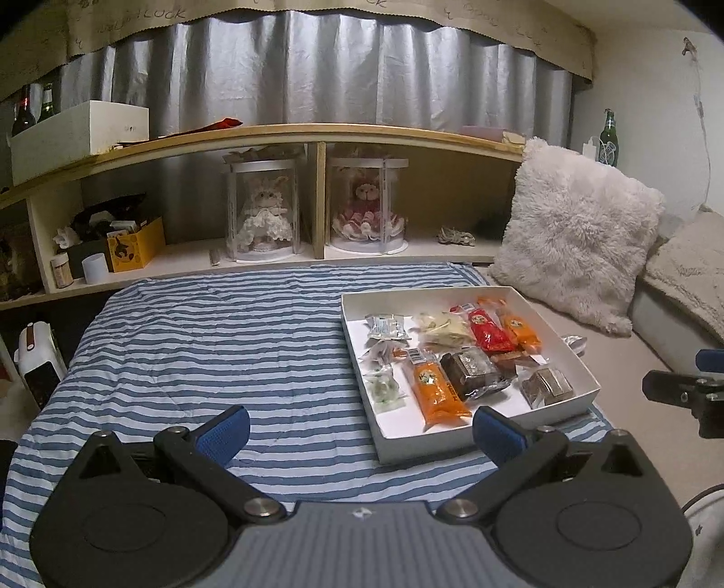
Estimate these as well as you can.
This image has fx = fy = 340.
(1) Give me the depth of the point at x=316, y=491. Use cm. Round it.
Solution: It's about 30 cm away.
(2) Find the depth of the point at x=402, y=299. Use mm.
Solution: Close to 549 mm.
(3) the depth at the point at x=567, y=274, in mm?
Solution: Close to 601 mm.
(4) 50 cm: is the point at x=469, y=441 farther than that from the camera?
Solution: no
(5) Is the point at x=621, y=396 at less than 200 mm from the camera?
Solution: no
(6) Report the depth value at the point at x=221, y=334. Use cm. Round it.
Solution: Depth: 48 cm.
